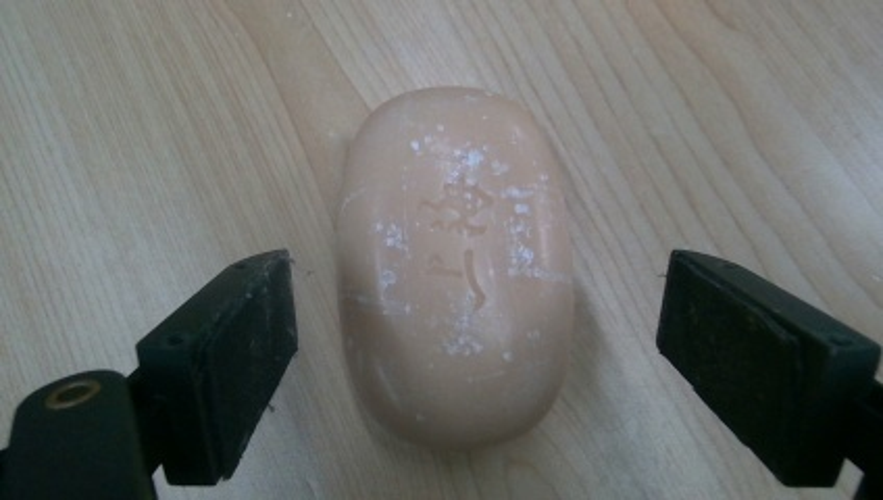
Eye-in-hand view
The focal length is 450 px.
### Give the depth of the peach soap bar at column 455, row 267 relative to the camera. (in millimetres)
About 101 mm.

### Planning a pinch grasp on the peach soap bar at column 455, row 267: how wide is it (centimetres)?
Something like 5.6 cm.

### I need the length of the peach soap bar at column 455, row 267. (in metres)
About 0.087 m.

